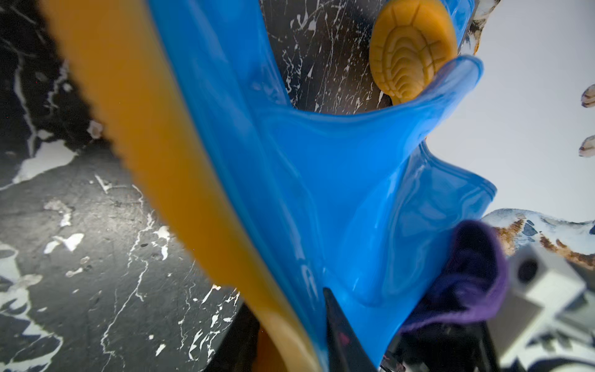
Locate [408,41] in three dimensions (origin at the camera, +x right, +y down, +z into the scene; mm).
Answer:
(115, -128, 203)

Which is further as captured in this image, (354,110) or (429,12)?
(354,110)

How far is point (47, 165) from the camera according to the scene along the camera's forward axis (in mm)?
95

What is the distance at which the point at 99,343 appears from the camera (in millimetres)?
139

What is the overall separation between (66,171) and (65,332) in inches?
3.73

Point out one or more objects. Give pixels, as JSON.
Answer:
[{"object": "purple cloth", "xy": [467, 274]}]

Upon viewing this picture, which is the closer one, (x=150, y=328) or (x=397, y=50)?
(x=150, y=328)

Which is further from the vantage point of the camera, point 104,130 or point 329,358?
point 104,130

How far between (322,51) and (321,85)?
2.7 centimetres

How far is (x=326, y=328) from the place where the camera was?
0.08m

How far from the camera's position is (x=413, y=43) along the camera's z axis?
20.1cm

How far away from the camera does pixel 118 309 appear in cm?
14.0

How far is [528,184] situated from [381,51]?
55.9 cm

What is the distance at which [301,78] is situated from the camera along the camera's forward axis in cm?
18.6

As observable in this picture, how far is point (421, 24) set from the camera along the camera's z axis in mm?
186

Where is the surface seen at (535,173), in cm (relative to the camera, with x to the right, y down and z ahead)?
(57.5, -1.9, 48.7)

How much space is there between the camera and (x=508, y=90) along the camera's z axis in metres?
0.51

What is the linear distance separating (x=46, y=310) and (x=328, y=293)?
0.500 feet
